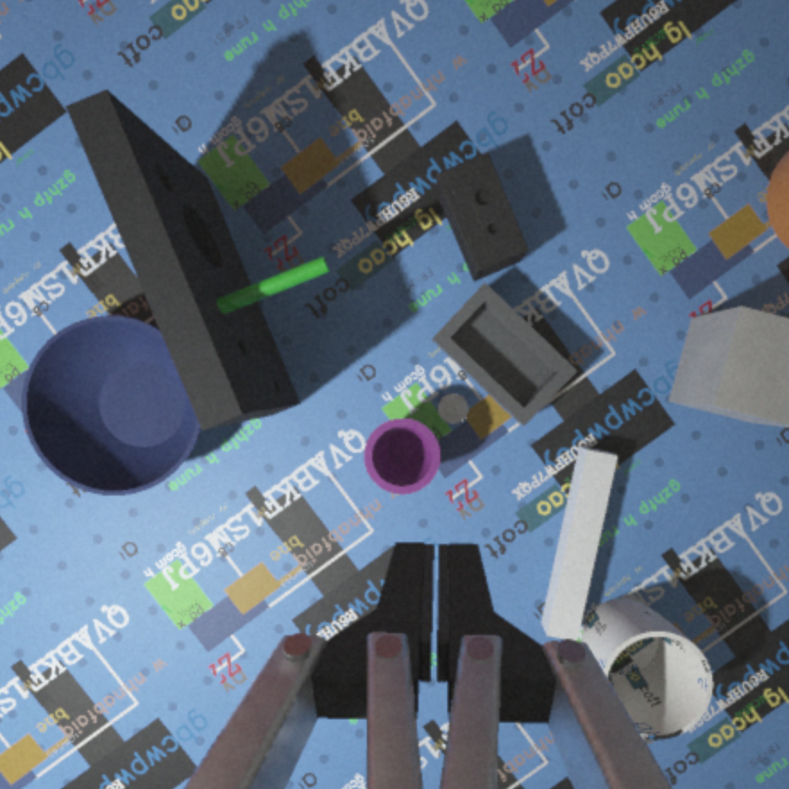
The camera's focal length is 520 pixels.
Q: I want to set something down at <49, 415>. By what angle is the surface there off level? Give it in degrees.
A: 63
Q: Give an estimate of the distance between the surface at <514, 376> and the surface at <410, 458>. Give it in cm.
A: 8.9
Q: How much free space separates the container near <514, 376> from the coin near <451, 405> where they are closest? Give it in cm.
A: 1.3
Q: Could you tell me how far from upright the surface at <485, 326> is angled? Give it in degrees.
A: 89
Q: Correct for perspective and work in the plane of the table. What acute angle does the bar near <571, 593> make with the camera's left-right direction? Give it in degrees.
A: 79
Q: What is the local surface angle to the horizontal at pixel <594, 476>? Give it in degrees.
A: 0
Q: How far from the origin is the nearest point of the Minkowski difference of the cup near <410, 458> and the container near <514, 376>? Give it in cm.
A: 4.4
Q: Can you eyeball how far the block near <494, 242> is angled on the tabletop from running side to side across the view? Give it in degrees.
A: 67
